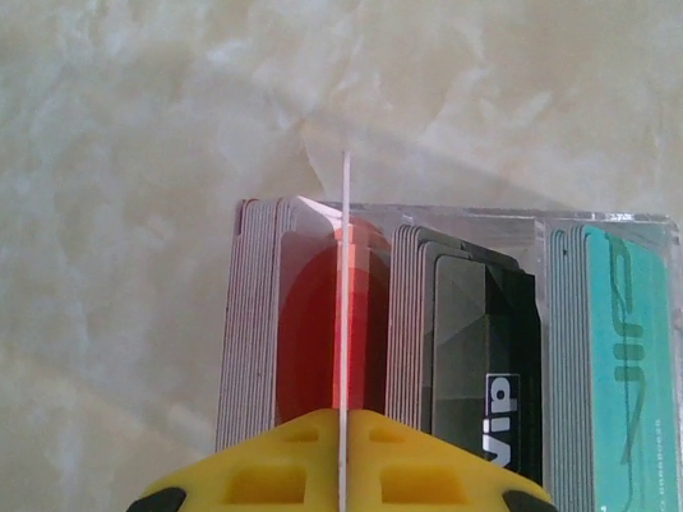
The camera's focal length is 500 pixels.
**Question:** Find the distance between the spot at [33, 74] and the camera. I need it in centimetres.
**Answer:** Its depth is about 24.0 centimetres.

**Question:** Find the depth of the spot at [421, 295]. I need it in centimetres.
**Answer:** Estimated at 11.6 centimetres.

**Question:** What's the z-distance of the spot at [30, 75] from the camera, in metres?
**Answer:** Somewhere near 0.241 metres.

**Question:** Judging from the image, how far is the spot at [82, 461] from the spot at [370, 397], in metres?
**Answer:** Around 0.147 metres, point to point.

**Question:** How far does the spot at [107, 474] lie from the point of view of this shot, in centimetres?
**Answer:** I'd estimate 19.6 centimetres.

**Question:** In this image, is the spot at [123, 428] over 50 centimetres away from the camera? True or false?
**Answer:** False.

